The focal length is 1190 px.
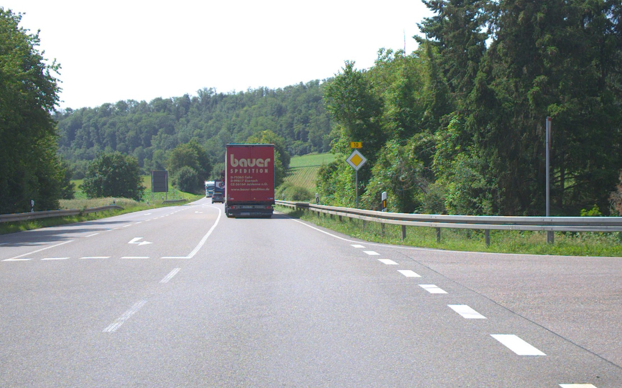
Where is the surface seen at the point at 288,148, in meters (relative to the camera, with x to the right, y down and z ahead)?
(-1.20, -2.36, 62.66)

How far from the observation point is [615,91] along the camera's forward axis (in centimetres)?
4663

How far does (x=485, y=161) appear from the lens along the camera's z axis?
139 feet

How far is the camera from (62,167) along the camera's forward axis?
7500 centimetres

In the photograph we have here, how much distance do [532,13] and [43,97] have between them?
26.6 meters

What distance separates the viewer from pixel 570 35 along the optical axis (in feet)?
134

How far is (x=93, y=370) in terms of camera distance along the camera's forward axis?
9.41 metres

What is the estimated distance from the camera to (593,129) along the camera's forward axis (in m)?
41.5

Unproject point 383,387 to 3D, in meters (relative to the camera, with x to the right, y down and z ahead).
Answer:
(0.53, 1.41, 8.78)

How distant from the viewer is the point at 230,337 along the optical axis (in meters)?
11.5

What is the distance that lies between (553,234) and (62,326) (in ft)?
66.7

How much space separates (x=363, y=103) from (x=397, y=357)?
58.8 meters

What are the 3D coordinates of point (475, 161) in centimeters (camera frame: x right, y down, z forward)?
(581, -113, 4224)

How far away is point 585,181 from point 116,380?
35531 millimetres

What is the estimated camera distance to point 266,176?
62.6 meters

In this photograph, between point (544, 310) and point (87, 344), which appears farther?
point (544, 310)

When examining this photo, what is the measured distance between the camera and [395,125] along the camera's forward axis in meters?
69.2

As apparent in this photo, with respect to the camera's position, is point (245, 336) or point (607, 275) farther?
point (607, 275)

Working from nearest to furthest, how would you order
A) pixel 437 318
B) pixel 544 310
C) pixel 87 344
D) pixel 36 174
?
pixel 87 344
pixel 437 318
pixel 544 310
pixel 36 174

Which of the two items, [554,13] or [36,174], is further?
[36,174]

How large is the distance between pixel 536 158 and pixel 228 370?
35.0 meters

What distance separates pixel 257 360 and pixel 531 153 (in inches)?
1272

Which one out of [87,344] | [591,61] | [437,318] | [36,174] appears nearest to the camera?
[87,344]
